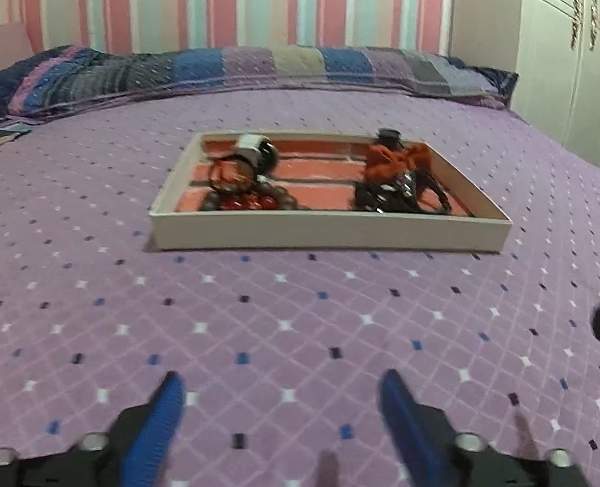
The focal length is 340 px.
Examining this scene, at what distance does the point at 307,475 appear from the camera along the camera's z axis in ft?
0.424

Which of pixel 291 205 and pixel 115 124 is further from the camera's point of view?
pixel 115 124

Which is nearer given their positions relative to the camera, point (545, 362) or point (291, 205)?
point (545, 362)

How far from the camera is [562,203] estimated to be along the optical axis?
0.431 metres

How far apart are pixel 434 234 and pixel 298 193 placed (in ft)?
0.503

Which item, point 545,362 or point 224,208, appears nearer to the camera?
point 545,362

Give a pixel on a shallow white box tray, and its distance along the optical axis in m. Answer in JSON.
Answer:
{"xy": [329, 234], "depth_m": 0.279}

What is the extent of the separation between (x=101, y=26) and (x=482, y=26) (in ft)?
6.096

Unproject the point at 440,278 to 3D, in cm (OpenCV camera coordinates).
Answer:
(11.3, 2.6, 25.8)

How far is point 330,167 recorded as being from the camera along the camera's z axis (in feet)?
1.463

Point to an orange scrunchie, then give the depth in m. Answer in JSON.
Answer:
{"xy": [397, 162], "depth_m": 0.394}

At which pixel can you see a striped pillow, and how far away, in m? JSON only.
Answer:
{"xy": [223, 74], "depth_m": 0.985}

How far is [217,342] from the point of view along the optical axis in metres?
0.195

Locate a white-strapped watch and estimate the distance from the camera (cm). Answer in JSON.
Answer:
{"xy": [255, 148], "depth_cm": 33.3}

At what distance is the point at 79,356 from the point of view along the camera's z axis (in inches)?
6.83

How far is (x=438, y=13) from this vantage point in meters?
1.449

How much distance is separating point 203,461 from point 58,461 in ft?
0.307

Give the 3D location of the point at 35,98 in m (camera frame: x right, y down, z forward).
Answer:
(-0.944, -0.572, 0.898)

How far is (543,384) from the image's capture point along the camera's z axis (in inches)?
6.62

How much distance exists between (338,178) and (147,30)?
62.82 inches

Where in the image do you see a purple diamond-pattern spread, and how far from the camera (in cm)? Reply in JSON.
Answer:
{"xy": [223, 335], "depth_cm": 19.9}

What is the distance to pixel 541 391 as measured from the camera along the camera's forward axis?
0.164m
